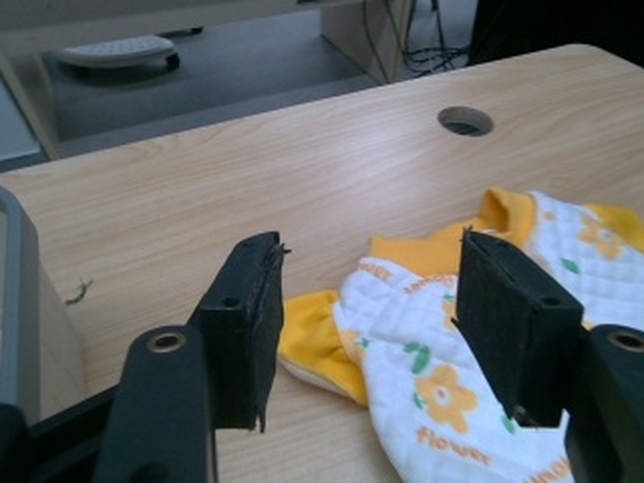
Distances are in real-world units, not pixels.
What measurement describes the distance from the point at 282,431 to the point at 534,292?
16.0 centimetres

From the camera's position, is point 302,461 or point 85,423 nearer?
point 85,423

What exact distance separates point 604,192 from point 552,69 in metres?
0.206

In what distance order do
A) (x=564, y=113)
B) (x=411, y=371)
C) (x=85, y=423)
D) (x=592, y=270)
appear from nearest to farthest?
1. (x=85, y=423)
2. (x=411, y=371)
3. (x=592, y=270)
4. (x=564, y=113)

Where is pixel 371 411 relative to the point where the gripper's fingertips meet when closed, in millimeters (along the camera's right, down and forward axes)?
(11, 66, 75)

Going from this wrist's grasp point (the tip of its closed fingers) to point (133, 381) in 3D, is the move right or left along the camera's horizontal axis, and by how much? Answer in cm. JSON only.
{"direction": "left", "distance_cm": 3.6}

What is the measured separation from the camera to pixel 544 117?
0.392 m

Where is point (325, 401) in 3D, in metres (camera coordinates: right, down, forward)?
(0.001, 0.077, 0.210)

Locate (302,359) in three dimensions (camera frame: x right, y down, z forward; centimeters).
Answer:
(-0.9, 5.7, 21.2)

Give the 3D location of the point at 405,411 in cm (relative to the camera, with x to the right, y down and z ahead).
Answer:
(3.6, 7.3, 18.5)

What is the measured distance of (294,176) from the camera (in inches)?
12.92

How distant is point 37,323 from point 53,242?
15.9 centimetres

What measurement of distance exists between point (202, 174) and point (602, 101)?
0.379m

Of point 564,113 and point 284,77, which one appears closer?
point 564,113

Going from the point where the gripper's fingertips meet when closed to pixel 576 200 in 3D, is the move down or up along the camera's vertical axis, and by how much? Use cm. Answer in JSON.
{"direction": "up", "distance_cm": 3.7}

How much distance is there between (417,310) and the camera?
215 mm

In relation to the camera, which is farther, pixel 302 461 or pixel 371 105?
pixel 371 105

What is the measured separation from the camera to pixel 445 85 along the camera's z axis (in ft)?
1.414

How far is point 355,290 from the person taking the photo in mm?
232

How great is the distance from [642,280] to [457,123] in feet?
0.667

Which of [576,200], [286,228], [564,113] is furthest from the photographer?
[564,113]

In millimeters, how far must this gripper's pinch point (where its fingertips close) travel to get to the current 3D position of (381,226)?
183

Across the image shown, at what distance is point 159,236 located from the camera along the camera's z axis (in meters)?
0.284

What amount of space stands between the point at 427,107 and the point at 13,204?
1.098 ft

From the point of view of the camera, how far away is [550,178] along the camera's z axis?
0.331 meters

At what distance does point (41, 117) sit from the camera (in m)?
1.188

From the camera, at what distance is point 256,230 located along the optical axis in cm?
28.9
